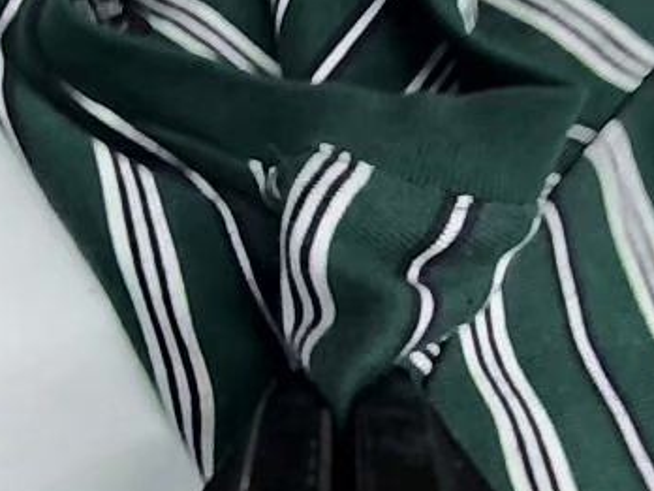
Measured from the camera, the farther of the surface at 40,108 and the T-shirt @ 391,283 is the surface at 40,108.
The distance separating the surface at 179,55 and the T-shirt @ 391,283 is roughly 6.4 centimetres.
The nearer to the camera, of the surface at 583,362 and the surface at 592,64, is the surface at 583,362.
